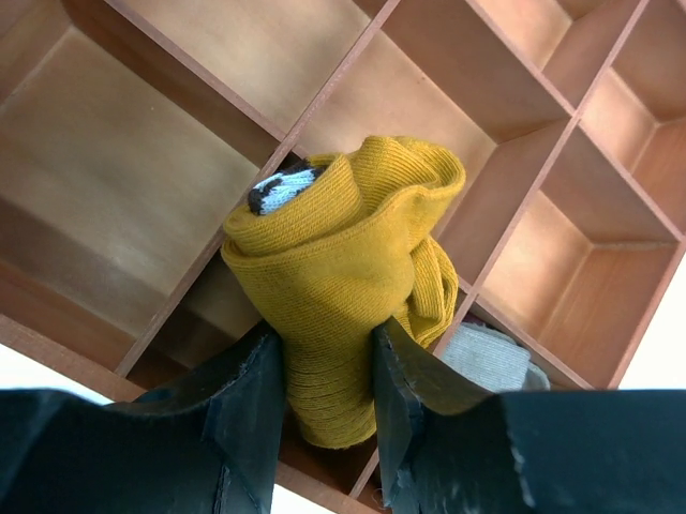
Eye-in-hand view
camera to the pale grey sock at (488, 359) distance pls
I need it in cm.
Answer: 16.8
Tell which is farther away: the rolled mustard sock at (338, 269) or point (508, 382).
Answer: point (508, 382)
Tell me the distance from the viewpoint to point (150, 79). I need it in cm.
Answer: 15.7
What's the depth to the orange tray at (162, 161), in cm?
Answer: 16.5
